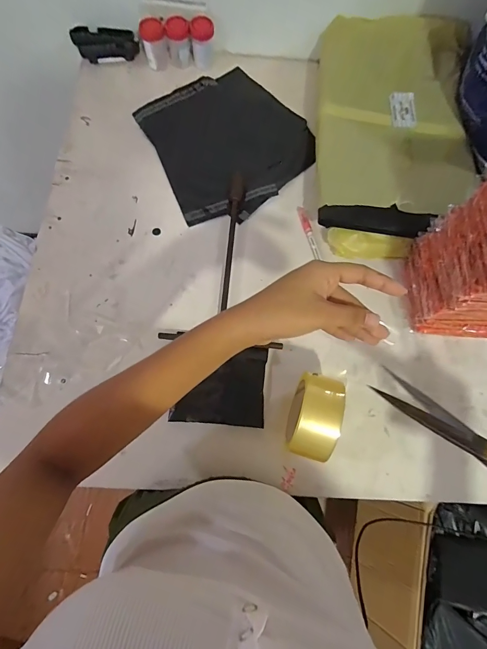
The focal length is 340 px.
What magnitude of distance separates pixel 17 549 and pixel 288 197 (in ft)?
1.86

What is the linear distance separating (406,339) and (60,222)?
0.58m

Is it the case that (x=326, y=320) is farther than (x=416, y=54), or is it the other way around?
(x=416, y=54)

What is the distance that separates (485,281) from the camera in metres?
0.37

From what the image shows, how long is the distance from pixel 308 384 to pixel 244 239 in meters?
0.27

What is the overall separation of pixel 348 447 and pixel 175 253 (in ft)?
1.30

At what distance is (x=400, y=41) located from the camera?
591 mm

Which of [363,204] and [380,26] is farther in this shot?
[380,26]

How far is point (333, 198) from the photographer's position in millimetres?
529

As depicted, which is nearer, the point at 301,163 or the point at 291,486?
the point at 291,486

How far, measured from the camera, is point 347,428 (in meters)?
0.49

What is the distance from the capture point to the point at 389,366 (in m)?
0.51

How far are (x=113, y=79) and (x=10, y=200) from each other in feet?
3.39

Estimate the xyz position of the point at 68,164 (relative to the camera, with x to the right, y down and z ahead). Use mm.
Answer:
(-306, -281, 599)

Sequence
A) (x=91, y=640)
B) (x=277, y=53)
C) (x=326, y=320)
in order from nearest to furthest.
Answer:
(x=91, y=640), (x=326, y=320), (x=277, y=53)

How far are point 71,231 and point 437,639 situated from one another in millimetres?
1146

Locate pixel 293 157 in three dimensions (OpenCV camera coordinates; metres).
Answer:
(0.091, -0.303, 0.617)

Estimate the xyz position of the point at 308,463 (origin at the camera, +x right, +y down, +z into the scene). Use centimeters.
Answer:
(9.0, 19.2, 47.2)

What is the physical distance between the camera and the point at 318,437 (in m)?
0.39

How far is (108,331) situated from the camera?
0.52 metres

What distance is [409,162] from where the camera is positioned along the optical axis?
54.4 cm

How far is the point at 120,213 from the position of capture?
0.57m

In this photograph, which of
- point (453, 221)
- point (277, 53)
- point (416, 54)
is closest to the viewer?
point (453, 221)
